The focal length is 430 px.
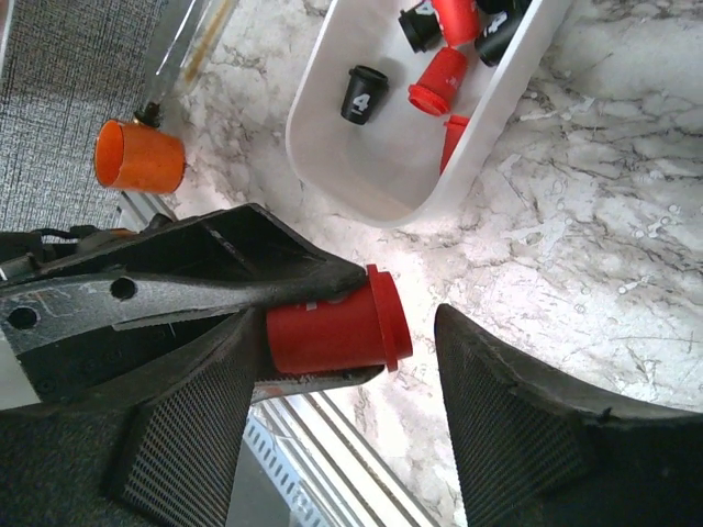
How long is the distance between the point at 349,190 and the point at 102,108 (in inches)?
18.39

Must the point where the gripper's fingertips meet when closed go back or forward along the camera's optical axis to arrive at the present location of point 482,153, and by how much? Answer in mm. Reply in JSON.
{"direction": "forward", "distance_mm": 150}

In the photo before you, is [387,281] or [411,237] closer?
[387,281]

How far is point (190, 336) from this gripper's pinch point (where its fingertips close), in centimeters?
7.3

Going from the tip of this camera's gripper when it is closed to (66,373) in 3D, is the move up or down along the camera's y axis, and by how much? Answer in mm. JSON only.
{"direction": "down", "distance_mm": 22}

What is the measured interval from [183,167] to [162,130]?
3.40 inches

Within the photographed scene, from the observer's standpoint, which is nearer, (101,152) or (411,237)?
(411,237)

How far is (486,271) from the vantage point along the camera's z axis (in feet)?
1.05

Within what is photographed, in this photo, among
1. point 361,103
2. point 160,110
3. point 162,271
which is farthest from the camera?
point 160,110

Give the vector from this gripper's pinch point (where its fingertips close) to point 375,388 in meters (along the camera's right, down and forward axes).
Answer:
(0.024, 0.090, 0.234)

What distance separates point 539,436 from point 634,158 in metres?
0.26

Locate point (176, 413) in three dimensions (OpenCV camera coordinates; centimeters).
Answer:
(-3.1, 2.6, 7.6)

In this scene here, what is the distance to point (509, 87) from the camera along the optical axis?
0.885ft

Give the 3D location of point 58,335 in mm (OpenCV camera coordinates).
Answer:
(-100, 23, 144)

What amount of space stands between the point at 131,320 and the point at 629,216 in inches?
10.96

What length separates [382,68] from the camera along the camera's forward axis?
37.8 cm

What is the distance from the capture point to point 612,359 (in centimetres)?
27.0

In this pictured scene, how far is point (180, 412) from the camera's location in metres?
0.08

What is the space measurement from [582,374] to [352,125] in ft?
0.91

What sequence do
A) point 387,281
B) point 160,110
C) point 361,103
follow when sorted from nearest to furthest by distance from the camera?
point 387,281 < point 361,103 < point 160,110

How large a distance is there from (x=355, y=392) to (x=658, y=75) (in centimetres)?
32.7

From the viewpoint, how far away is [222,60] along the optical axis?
0.53m

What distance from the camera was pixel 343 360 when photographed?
0.14 metres

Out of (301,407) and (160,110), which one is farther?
(160,110)

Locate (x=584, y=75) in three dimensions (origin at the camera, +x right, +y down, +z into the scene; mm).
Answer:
(152, -126, 281)

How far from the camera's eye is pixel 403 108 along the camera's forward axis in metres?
0.37

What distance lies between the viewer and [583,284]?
280mm
